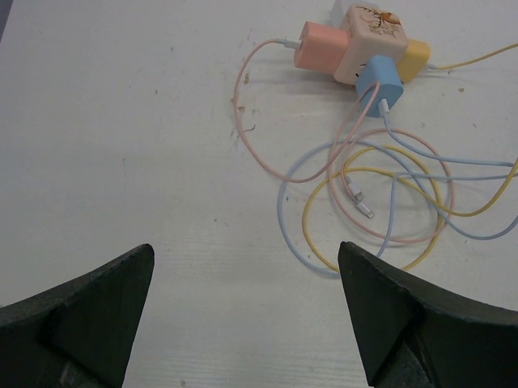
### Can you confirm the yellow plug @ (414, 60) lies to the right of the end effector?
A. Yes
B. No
A. Yes

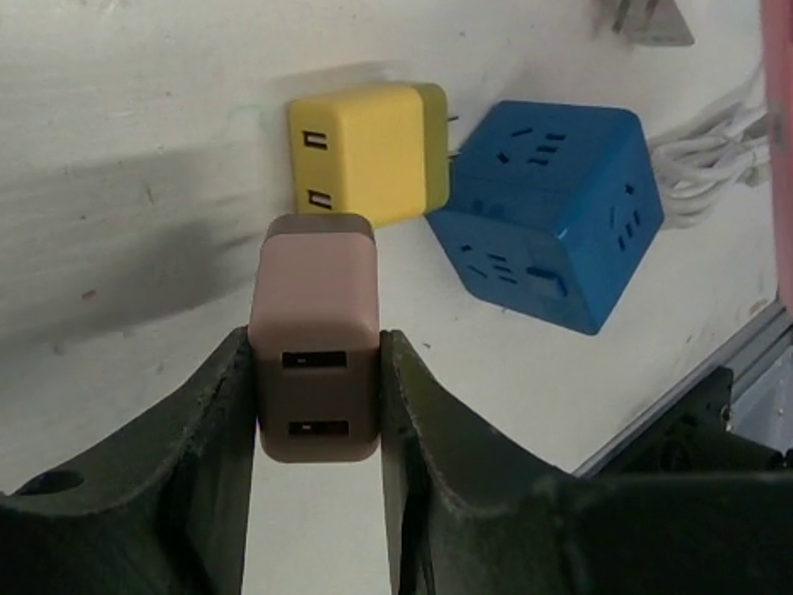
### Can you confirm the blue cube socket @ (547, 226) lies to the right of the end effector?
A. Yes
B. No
A. Yes

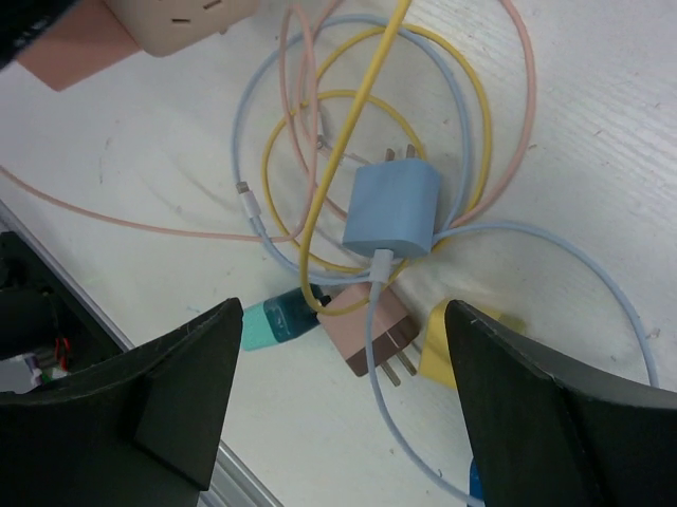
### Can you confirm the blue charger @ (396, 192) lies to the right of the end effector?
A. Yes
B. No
A. Yes

